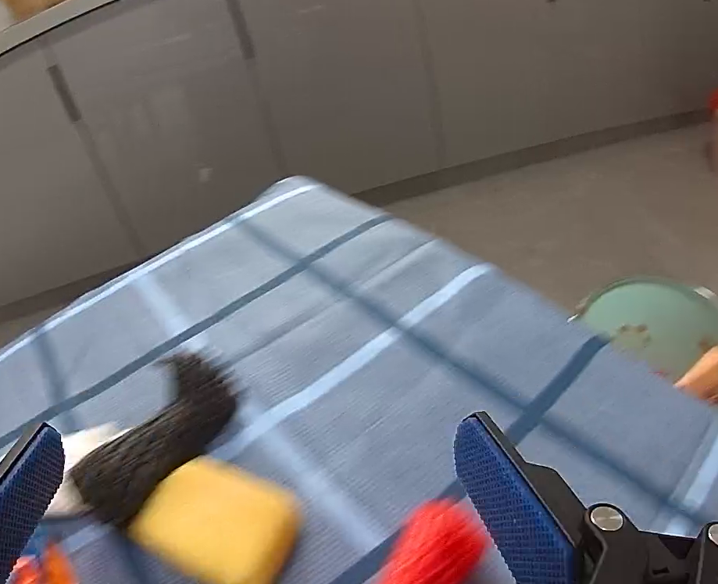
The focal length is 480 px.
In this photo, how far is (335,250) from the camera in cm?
38.3

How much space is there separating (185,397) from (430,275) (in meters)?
0.188

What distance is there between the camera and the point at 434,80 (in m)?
1.128

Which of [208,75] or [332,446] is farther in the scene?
[208,75]

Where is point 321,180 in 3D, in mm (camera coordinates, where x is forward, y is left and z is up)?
(1215, 91, 285)

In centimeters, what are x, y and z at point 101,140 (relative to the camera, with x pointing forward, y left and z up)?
(97.5, 58.8, 36.1)

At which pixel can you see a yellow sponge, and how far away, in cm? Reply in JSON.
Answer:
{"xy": [218, 528], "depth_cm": 19.0}

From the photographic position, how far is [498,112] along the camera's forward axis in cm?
123.1

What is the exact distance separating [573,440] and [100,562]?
257 mm

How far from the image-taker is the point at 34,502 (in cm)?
8.2

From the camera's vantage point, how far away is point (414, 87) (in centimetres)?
112.7

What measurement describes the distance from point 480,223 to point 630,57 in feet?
2.620

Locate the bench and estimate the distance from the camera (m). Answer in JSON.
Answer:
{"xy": [339, 320], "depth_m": 0.322}

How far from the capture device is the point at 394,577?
170 millimetres

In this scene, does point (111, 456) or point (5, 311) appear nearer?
point (111, 456)

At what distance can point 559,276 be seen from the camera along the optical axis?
1032 millimetres

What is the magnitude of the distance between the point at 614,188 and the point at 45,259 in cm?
161.6

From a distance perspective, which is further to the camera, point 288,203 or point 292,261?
point 288,203

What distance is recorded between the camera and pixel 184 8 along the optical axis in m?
0.858
